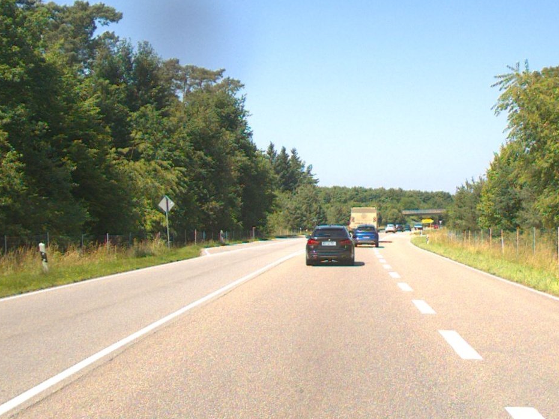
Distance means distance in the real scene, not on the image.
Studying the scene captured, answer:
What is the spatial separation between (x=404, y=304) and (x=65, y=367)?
9.38m

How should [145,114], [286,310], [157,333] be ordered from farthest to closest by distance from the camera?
[145,114]
[286,310]
[157,333]

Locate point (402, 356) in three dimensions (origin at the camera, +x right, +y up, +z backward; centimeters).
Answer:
(142, -162, -1110)

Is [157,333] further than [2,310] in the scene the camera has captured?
No

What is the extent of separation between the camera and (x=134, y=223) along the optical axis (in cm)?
5617

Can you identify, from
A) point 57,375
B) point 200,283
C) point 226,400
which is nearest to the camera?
point 226,400

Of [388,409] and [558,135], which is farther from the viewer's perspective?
[558,135]

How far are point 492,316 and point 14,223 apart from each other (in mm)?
27786

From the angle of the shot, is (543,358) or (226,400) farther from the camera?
(543,358)

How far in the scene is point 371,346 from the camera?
39.3 ft

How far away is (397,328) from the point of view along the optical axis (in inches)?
555

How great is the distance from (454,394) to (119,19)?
74266 mm

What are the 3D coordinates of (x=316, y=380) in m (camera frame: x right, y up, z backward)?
(0.36, -1.59, -9.48)

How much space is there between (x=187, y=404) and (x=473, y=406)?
95.9 inches

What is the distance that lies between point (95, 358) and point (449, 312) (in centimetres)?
770

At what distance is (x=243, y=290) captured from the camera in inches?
891

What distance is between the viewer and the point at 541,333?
1354 centimetres

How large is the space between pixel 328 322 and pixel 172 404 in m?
6.92

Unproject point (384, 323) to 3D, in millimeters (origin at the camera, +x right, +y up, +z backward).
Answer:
(1614, -1678, -14811)

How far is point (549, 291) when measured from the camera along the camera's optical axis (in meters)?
22.3

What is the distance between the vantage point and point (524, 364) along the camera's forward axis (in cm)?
1048

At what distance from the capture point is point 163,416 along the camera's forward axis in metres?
7.78

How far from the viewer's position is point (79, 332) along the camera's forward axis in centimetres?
1363
